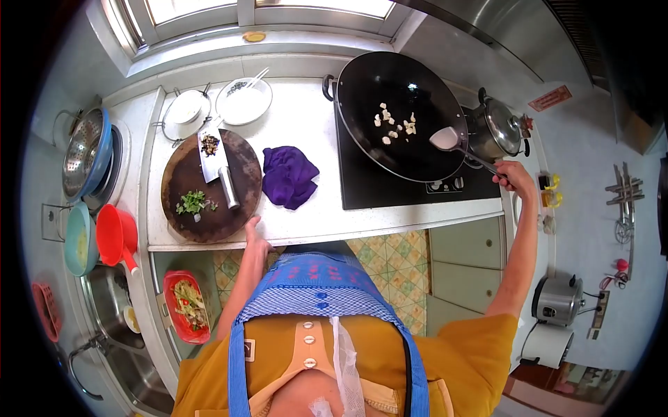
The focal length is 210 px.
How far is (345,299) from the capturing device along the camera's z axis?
0.266m

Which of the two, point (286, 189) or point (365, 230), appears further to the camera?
point (365, 230)

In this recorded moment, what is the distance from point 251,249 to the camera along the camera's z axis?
1.425ft

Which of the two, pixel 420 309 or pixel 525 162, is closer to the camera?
pixel 525 162

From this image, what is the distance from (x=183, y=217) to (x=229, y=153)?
0.222 metres

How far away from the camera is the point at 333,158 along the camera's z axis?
2.091 feet

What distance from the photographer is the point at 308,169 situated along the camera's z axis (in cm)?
59.6

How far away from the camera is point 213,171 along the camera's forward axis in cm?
48.1

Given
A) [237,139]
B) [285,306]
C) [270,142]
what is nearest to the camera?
[285,306]

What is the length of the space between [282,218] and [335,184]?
0.183 metres

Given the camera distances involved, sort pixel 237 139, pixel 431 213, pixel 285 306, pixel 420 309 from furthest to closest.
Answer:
pixel 420 309, pixel 431 213, pixel 237 139, pixel 285 306

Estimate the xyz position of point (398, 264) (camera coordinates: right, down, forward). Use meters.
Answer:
(0.348, 0.413, 1.466)

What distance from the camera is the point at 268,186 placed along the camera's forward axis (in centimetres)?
55.8

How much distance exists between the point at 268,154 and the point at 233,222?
0.213 m

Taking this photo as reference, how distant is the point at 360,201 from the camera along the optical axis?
0.637m

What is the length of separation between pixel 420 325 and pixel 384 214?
1.304m

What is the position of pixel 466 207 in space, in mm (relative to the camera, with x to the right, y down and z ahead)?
(470, 3, 766)

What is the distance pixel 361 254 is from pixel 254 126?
3.532 ft

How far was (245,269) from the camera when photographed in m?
0.399

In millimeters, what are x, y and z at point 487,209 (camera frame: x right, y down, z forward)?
(611, 12, 806)

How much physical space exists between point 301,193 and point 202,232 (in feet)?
0.989

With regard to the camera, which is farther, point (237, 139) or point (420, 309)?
point (420, 309)

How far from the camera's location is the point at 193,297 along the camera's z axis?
549 mm
